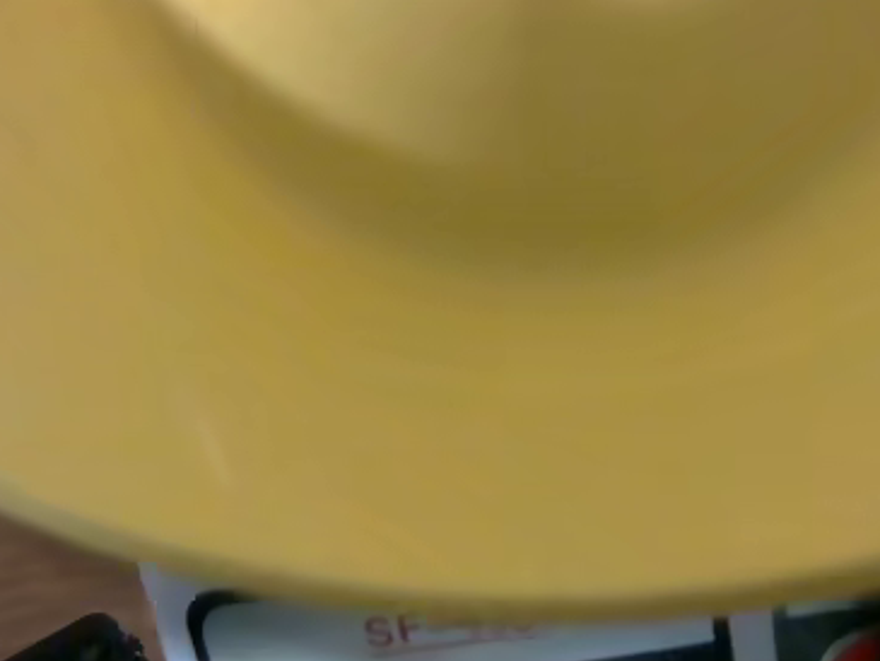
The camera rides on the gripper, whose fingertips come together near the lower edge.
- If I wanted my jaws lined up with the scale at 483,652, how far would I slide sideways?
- Left 0.3 centimeters
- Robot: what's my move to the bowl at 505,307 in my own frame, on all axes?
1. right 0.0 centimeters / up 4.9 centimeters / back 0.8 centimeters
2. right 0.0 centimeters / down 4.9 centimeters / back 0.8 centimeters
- 1. right 0.0 centimeters / up 4.9 centimeters / back 0.8 centimeters
